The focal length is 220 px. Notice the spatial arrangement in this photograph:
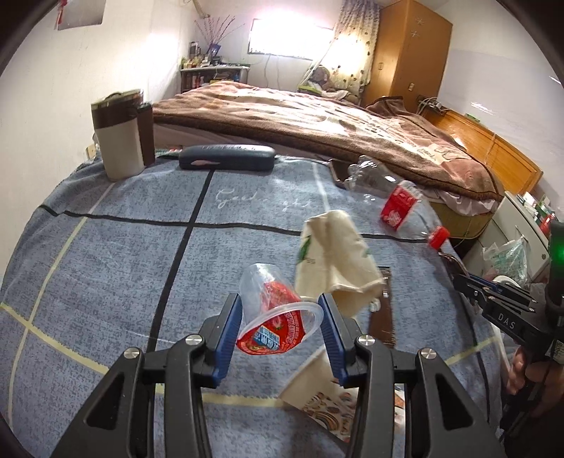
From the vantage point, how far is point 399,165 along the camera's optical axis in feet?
2.10

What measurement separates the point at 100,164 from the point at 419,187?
91.7cm

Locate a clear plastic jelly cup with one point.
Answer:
[275,314]

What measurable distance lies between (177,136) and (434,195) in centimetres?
91.2

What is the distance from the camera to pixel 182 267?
0.18m

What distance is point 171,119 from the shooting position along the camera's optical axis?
50.3cm

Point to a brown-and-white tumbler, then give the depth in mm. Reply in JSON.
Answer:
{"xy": [118, 133], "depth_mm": 207}

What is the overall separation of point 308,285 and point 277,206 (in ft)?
0.40

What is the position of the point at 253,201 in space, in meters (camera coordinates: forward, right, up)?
(0.250, -0.029, 0.049)

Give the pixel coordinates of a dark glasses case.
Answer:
(227,158)

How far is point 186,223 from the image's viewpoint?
214 mm

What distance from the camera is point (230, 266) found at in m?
0.18

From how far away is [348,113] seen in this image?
1.23 m

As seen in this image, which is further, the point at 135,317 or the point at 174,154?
the point at 174,154

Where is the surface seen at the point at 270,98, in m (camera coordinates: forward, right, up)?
(1.046, -0.048, 0.831)

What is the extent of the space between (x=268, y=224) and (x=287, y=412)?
17.6cm

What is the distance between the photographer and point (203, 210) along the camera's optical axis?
230mm

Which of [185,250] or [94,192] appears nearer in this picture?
[185,250]

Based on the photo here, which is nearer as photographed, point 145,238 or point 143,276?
point 143,276

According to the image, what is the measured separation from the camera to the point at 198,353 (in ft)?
0.23

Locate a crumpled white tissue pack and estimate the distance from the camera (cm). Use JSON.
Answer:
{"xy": [335, 257], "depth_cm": 17.9}
